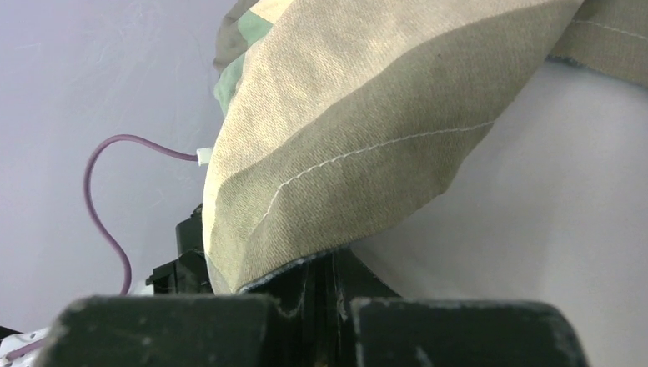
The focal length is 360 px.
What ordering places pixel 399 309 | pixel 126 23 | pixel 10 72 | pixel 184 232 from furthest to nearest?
pixel 126 23 → pixel 10 72 → pixel 184 232 → pixel 399 309

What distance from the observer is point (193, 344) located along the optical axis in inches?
1.25

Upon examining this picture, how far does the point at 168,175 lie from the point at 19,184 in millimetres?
250

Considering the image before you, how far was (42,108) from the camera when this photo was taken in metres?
0.639

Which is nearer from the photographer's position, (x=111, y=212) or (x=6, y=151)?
(x=6, y=151)

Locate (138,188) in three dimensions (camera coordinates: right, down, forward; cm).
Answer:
(-38.4, 1.0, 74.6)

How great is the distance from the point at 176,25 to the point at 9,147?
375 millimetres

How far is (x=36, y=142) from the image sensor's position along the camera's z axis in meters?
0.641

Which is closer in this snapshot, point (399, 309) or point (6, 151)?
point (399, 309)

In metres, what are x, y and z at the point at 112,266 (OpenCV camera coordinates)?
(-0.437, 0.172, 0.738)

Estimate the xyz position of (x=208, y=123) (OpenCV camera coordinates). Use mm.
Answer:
(-258, -133, 811)

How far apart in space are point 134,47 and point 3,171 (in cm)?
31.8

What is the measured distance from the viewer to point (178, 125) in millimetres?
773

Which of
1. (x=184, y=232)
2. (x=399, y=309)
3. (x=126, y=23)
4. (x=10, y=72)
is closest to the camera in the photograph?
(x=399, y=309)

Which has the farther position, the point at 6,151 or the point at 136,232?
the point at 136,232

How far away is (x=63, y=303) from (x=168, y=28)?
583 mm

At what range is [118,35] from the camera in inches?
27.11

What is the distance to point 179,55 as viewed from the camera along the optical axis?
75.5 cm

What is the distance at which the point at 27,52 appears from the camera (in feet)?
2.029

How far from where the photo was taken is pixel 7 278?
0.644m

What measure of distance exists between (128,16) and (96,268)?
0.502m

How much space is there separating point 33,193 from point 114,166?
138mm

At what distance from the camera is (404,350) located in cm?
3.1
